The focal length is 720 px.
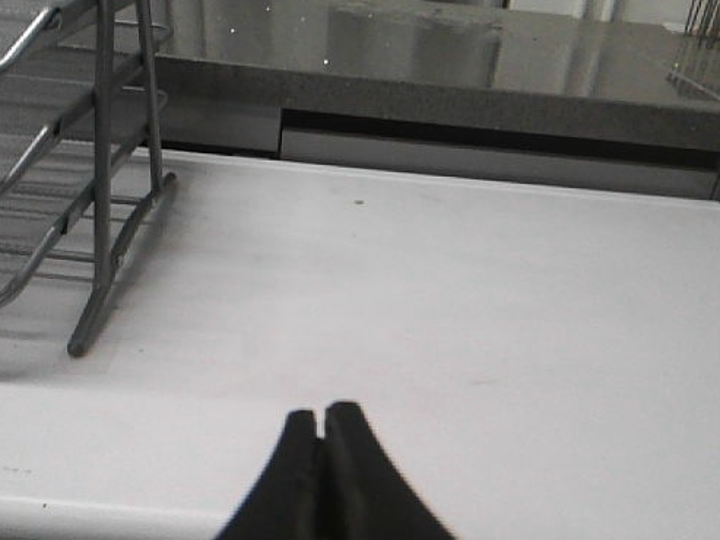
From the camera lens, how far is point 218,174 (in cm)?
68.5

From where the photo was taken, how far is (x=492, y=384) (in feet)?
1.46

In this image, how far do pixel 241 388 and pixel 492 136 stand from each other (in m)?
0.44

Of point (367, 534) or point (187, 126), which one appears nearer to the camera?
point (367, 534)

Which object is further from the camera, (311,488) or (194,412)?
(194,412)

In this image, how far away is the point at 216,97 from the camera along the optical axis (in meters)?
0.70

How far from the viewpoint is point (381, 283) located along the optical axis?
0.54 metres

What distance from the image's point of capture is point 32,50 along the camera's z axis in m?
0.35

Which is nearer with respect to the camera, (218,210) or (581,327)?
(581,327)

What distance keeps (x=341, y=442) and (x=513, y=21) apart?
113.8 cm

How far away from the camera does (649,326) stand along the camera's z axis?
0.53 metres

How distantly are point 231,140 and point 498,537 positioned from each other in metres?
0.50

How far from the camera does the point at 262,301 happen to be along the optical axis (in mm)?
496

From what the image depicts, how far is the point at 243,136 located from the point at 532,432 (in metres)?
0.44

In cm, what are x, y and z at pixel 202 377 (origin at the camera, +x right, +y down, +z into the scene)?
(-9.2, 6.3, 41.5)

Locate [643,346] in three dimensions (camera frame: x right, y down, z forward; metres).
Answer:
(0.192, 0.052, 0.506)

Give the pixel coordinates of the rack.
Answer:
(73, 149)

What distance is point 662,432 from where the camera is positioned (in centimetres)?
42.5
